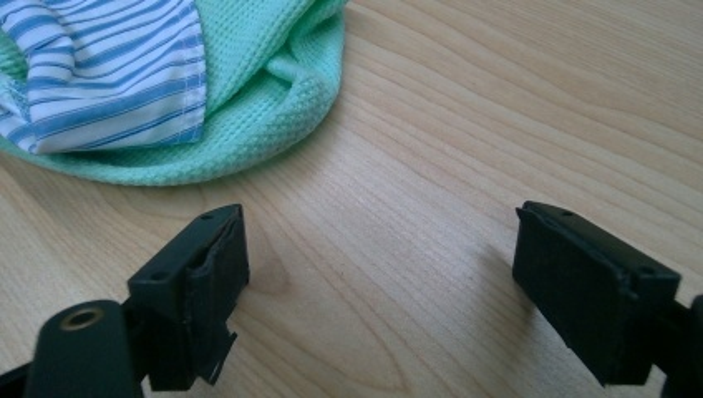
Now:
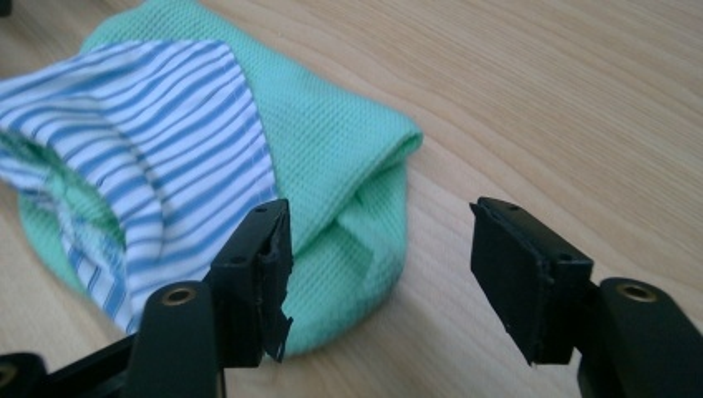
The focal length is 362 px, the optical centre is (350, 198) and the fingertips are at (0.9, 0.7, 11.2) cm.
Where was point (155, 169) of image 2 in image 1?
[68, 17]
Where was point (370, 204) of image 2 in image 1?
[303, 58]
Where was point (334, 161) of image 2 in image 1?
[259, 12]
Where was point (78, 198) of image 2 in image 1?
out of view
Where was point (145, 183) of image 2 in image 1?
[55, 23]
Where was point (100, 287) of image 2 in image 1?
[6, 124]
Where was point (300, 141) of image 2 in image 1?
out of view
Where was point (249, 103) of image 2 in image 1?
out of view
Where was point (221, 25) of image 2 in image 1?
out of view
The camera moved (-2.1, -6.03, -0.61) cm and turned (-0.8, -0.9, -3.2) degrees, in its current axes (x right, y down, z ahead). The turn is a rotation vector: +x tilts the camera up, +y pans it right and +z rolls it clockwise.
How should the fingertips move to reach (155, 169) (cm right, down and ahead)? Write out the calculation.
Same point in image 1: (68, 17)
Lens distortion: small
Without the rotation = (68, 17) rotated by (0.8, 0.9, 3.2) degrees = (86, -2)
Parallax in y = -2 - 169 = -171 px
Pixels from centre = -2 - 198 = -200 px
Depth = (focal length · move down - pixels from centre · move ahead) / parallax = (362 · (-6.03) - (-200) · (-0.61)) / (-171) = (-2182.86 - 122) / (-171) = -2304.86 / (-171) = 13.5 cm
Right of the camera = (x - centre x) · depth / focal length = (155 - 350) · 13.5 / 362 = -7.3 cm
Down from the camera = (y - centre y) · depth / focal length = (169 - 198) · 13.5 / 362 = -1.1 cm
Offset = (right, down, depth) - fingertips = (-7.3, -1.1, 13.5) - (0.9, 0.7, 11.2) = (-8.2, -1.8, 2.3) cm
Between the fingers? no
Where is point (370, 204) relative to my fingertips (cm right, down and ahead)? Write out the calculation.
Same point in image 1: (303, 58)
Lens distortion: small
Without the rotation = (303, 58) rotated by (0.8, 0.9, 3.2) degrees = (317, 50)
Parallax in y = 50 - 204 = -154 px
Pixels from centre = 50 - 198 = -148 px
Depth = (focal length · move down - pixels from centre · move ahead) / parallax = (362 · (-6.03) - (-148) · (-0.61)) / (-154) = (-2182.86 - 90.28) / (-154) = -2273.14 / (-154) = 14.8 cm
Right of the camera = (x - centre x) · depth / focal length = (370 - 350) · 14.8 / 362 = 0.8 cm
Down from the camera = (y - centre y) · depth / focal length = (204 - 198) · 14.8 / 362 = 0.2 cm
Offset = (right, down, depth) - fingertips = (0.8, 0.2, 14.8) - (0.9, 0.7, 11.2) = (-0.1, -0.5, 3.6) cm
Between the fingers? no
